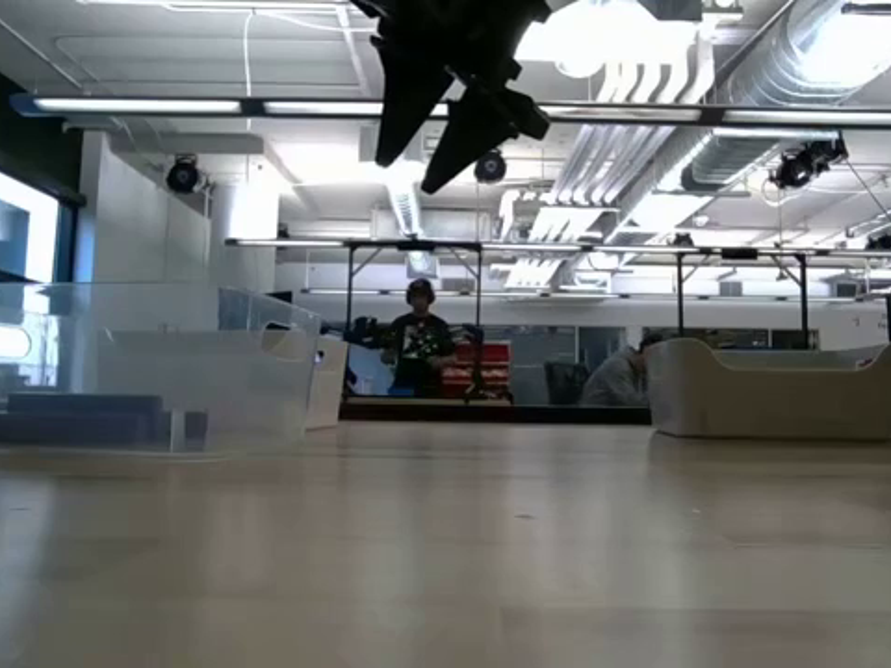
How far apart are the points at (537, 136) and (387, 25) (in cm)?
13.5
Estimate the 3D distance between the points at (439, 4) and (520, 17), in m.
0.074
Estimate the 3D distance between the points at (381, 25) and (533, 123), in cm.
12.9
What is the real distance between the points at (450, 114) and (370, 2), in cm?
12.7
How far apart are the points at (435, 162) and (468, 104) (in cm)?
5.0
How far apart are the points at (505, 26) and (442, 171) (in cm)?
10.4
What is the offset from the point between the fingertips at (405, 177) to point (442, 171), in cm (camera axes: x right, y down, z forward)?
2.6, -0.7, 1.3
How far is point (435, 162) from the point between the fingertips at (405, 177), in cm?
3.2
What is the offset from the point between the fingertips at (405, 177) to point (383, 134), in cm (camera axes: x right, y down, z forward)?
-1.3, -2.1, -2.8
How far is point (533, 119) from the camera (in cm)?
45.0
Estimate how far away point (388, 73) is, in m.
0.391
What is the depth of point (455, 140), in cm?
44.6
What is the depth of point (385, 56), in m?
0.390
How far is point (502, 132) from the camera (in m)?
0.437
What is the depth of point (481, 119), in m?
0.439
